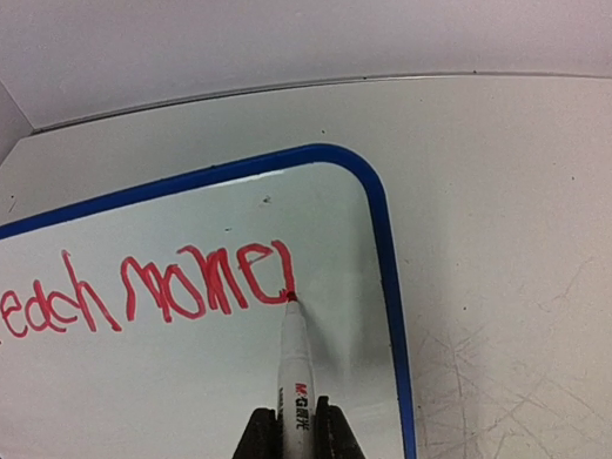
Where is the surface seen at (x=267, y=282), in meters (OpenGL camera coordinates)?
(-0.014, -0.019, -0.142)

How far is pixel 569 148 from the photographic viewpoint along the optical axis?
14.01 inches

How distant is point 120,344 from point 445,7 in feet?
1.61

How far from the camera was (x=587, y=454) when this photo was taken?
197 millimetres

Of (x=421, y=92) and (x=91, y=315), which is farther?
(x=421, y=92)

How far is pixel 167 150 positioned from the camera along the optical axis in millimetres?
490

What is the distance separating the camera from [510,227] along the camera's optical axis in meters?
0.32

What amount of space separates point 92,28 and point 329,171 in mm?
591

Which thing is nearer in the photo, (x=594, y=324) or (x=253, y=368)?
(x=253, y=368)

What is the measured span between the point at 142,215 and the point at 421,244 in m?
0.25

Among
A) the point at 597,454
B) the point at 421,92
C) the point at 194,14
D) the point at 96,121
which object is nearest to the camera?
the point at 597,454

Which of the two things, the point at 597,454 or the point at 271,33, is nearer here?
the point at 597,454

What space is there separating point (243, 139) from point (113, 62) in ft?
0.99

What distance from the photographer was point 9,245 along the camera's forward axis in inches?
5.74

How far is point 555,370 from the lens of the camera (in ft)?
0.79

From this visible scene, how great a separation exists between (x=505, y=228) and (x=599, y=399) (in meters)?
0.16

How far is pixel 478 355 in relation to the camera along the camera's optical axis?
263 mm

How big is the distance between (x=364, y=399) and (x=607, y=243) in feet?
0.91

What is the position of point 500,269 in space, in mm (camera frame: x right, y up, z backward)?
(156, -32, -299)

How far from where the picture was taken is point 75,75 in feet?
1.95

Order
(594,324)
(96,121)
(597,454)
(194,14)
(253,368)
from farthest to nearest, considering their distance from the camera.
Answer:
1. (96,121)
2. (194,14)
3. (594,324)
4. (597,454)
5. (253,368)

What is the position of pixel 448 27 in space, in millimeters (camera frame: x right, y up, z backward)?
(182, 255, -450)

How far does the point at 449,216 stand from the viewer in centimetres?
34.1
